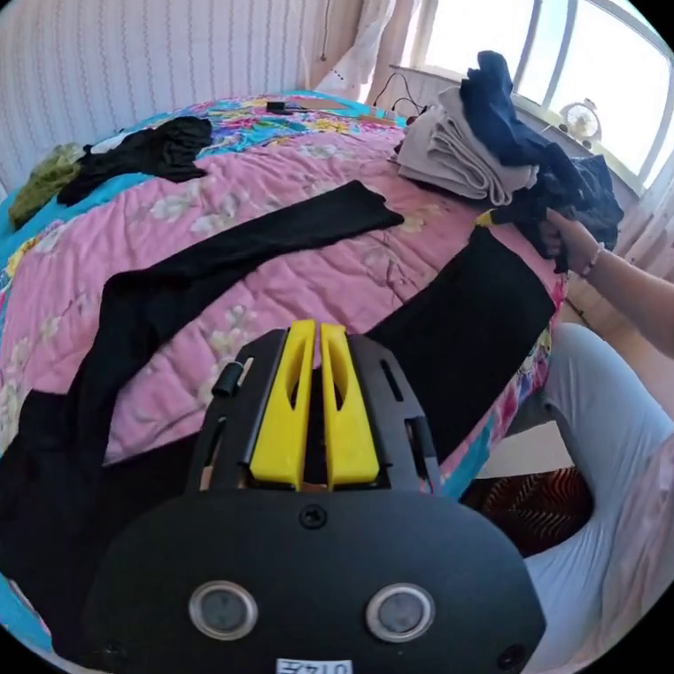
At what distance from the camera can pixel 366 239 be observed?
43.6 cm

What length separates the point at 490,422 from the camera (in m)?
0.313

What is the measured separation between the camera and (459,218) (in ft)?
1.715

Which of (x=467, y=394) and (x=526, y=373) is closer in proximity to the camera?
(x=467, y=394)

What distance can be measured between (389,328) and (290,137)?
81.4cm

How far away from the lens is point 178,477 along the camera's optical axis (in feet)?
0.641

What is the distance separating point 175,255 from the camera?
337mm

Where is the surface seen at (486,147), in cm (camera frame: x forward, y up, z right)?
(40.8, 42.4, 35.3)

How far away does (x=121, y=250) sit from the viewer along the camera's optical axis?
1.125ft

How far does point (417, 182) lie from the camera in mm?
598

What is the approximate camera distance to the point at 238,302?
0.327 m

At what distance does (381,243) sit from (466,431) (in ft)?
1.116

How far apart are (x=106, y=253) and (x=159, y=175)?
34.4cm

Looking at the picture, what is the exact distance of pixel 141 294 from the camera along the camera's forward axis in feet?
0.898

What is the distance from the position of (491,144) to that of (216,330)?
0.666 metres

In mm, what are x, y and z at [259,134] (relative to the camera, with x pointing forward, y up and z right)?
(719, 764, -288)

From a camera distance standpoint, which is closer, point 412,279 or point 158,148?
point 412,279

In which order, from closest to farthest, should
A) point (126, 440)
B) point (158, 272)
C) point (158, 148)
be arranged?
point (126, 440), point (158, 272), point (158, 148)

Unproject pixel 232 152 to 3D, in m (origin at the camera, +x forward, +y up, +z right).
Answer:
(0.591, 0.562, -0.317)

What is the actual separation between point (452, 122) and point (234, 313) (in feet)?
2.092

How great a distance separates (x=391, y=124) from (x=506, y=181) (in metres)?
0.893

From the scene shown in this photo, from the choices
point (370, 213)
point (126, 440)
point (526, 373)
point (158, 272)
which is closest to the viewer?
point (126, 440)
